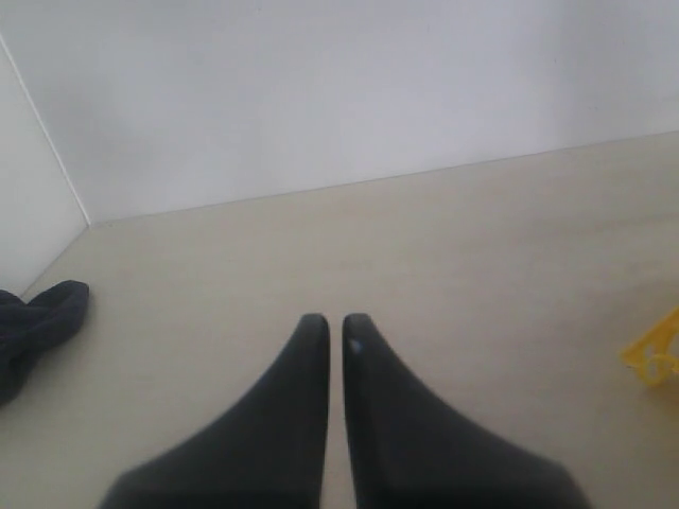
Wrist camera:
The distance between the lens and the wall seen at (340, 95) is 656 millimeters.
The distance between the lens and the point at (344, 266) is 535 millimeters.
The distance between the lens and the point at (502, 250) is 501 millimeters.
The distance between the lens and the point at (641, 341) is 328 millimeters.
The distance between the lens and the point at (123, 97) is 675 millimeters.
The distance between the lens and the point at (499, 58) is 624 millimeters.
